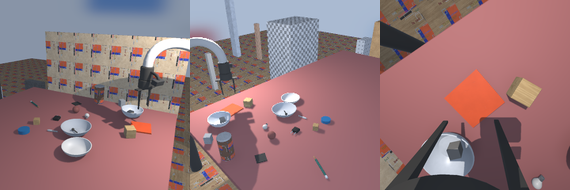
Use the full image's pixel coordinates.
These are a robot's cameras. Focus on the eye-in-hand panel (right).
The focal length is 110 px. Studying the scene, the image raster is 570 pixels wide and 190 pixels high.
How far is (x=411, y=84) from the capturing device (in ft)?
0.878

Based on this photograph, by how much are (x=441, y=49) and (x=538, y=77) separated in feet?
0.771

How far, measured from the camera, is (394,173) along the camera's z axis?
46.6cm

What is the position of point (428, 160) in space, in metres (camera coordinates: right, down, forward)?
(-0.117, 0.167, 0.280)

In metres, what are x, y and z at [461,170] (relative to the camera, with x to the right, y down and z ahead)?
(-0.034, 0.195, 0.279)

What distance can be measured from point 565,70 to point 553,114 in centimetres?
11.2

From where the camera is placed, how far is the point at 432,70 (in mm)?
257

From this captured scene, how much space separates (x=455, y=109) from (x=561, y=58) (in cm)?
27.6

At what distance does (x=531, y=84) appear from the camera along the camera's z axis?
0.205 meters

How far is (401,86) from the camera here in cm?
27.0

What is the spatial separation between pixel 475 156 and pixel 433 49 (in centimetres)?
29.8

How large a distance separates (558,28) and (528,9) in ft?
0.255

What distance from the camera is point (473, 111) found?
0.266 m

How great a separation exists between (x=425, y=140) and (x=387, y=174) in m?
0.322

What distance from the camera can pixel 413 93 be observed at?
0.894 ft

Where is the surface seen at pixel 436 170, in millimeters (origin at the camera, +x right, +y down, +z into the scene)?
(-98, 195, 281)

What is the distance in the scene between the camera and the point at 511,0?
8.45 inches

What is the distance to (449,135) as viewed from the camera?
242 millimetres
